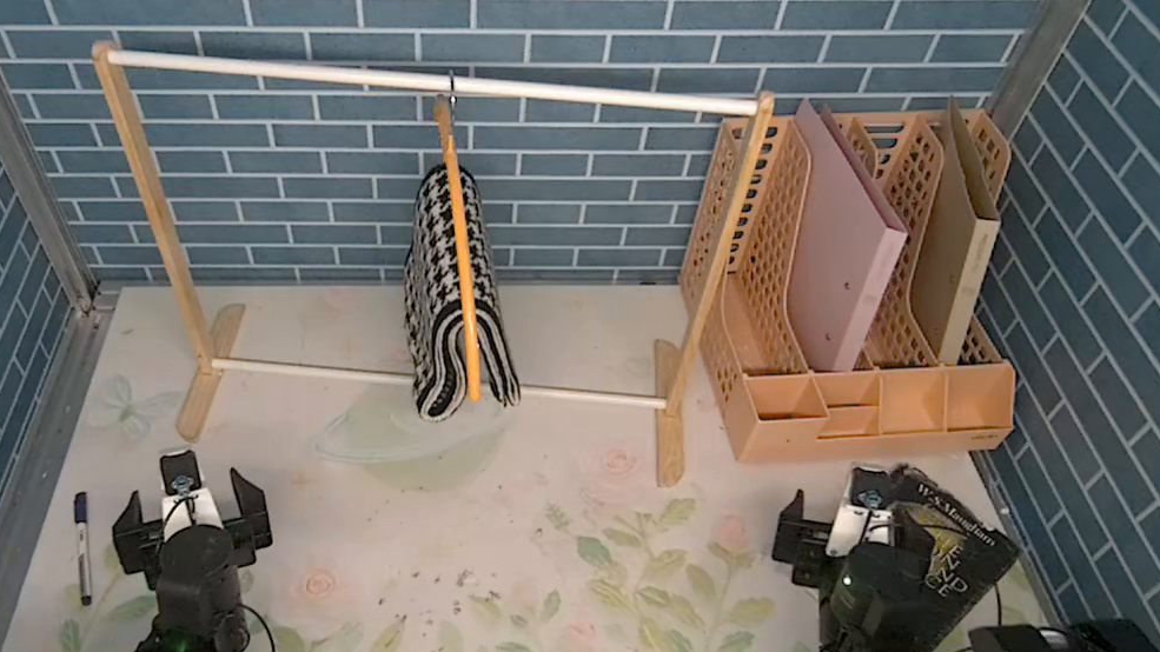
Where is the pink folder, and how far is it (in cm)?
(850, 239), 89.0 cm
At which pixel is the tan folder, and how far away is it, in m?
(963, 224), 0.901 m
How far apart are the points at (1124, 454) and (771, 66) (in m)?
0.55
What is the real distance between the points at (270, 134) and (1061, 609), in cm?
107.8
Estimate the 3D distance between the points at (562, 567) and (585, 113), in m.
0.54
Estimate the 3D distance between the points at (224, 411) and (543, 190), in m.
0.50
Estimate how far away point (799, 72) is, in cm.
101.4
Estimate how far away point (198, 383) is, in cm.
112.2
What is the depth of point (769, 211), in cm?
111.3
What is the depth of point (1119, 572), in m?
0.88
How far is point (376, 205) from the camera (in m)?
1.15
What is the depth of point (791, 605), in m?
0.94
